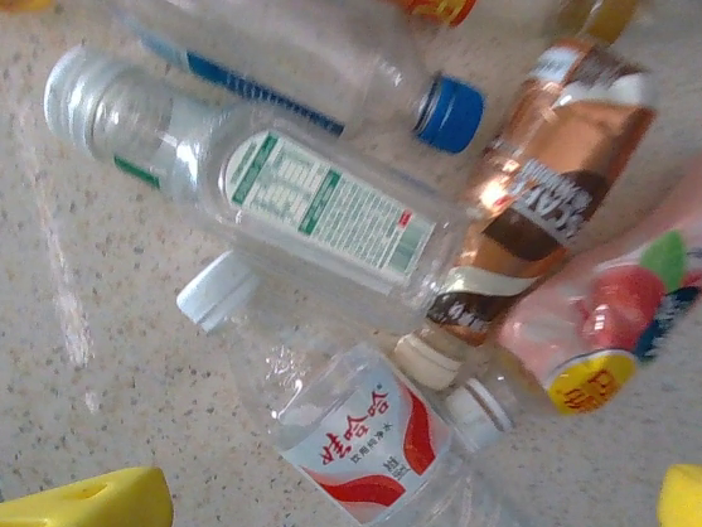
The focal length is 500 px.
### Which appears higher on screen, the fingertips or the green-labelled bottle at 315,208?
the green-labelled bottle at 315,208

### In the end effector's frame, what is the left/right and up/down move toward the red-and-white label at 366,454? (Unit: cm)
left 1.7 cm, then down 6.6 cm

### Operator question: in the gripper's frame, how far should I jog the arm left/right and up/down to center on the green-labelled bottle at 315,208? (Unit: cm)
left 3.4 cm, then up 2.5 cm

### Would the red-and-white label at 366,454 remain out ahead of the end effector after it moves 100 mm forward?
no

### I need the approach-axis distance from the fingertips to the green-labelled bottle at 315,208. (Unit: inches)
about 4.2 in

